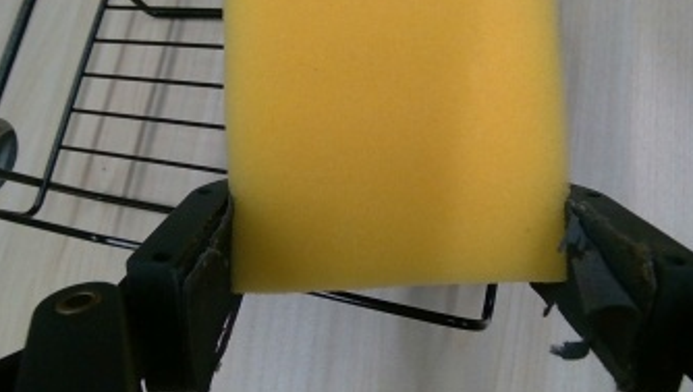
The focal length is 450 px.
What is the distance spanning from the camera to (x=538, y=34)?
0.084 metres

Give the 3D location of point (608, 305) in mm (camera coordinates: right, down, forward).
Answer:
(42, 18, 72)

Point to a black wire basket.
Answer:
(150,77)

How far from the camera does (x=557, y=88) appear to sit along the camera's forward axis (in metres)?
0.086

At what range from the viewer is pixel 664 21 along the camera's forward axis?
0.183m

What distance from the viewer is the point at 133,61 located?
9.80 inches

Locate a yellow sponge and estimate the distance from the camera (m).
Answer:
(395,113), 0.084 m

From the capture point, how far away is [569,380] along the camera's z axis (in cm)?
16.3

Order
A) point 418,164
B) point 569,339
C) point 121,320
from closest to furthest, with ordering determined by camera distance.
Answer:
point 121,320 < point 418,164 < point 569,339

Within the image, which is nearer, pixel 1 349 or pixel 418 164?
pixel 418 164

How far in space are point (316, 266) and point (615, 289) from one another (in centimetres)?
5.1

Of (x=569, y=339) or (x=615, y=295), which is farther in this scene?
(x=569, y=339)

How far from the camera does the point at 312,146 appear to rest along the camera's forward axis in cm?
8.5

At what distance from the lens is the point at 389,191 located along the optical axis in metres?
0.084

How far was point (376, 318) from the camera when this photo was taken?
0.185 m

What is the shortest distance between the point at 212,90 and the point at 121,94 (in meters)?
0.056

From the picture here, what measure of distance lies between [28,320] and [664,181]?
11.66 inches

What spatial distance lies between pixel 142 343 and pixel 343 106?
52 millimetres

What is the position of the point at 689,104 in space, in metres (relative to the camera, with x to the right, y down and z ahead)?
(0.135, -0.036, 0.173)
